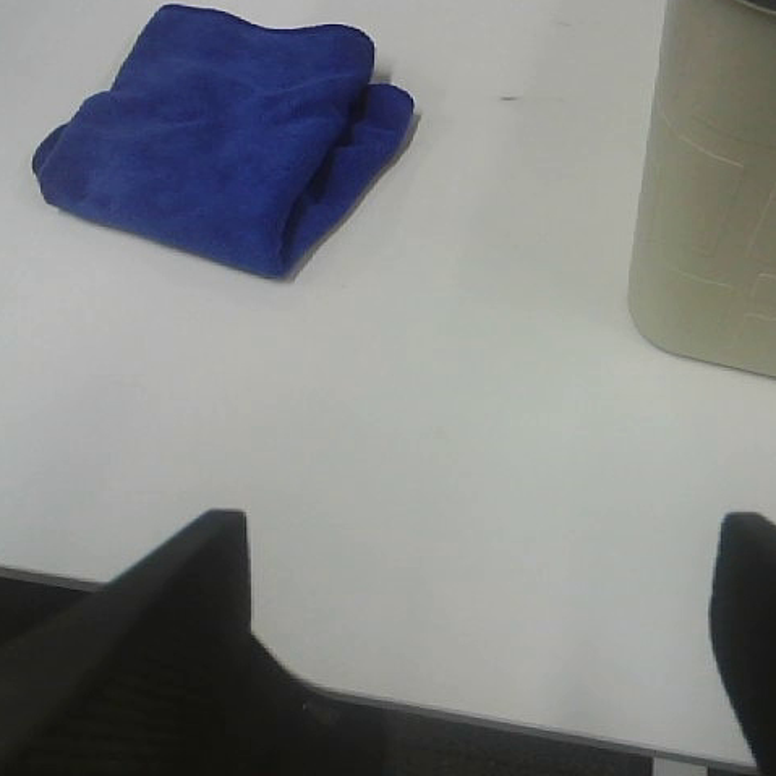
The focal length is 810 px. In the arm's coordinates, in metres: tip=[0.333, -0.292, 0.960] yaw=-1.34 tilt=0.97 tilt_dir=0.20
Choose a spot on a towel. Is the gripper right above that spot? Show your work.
Towel: pixel (237, 135)
Where the gripper would land: below the image
Error right in the image ~ -0.120 m
Error up in the image ~ 0.314 m
Image right, in the arm's axes = (cos(yaw), sin(yaw)) = (cos(-1.34), sin(-1.34)) = (0.229, -0.973)
Image up, in the arm's axes = (-sin(yaw), cos(yaw)) = (0.973, 0.229)
Move = error right * image right + error up * image up = -0.120 * (0.229, -0.973) + 0.314 * (0.973, 0.229) = (0.278, 0.189) m
Target = tip + move = (0.333, -0.292) + (0.278, 0.189) = (0.611, -0.103) m
Length of the move = sqrt(0.278**2 + 0.189**2) = 0.336 m
Lined up (within 0.02 m)? 0.336 >= 0.02, so no
